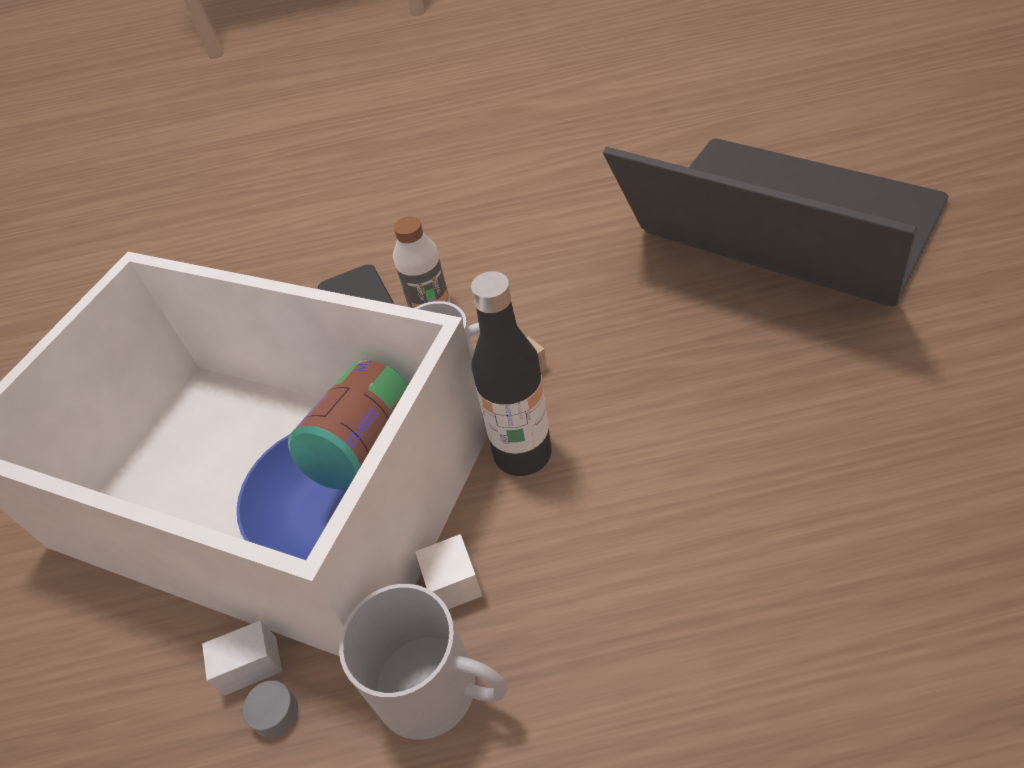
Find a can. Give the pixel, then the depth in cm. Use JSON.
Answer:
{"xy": [346, 423], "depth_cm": 68.3}

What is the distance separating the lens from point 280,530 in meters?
0.75

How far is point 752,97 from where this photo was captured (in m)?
1.15

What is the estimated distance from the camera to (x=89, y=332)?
30.25 inches

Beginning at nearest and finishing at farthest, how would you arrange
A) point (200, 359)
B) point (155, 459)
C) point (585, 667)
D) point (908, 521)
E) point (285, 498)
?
point (585, 667) < point (908, 521) < point (285, 498) < point (155, 459) < point (200, 359)

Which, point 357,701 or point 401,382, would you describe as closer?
point 357,701

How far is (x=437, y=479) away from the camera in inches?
27.96

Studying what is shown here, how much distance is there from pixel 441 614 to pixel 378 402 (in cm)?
20.3

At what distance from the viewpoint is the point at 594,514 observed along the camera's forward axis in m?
0.74

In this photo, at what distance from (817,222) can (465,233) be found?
45.5 centimetres

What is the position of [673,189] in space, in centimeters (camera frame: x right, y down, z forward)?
(16.9, -20.3, 81.8)

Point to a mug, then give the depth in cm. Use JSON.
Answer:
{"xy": [405, 655], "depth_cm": 66.9}

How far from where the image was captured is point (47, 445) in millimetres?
750

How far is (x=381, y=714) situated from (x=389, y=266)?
57.6 cm

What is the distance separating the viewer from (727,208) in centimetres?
80.3

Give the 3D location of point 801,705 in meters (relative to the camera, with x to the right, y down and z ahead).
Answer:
(0.225, 0.250, 0.609)

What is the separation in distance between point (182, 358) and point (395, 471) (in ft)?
1.32

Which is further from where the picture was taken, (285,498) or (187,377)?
(187,377)

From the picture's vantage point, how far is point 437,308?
801mm
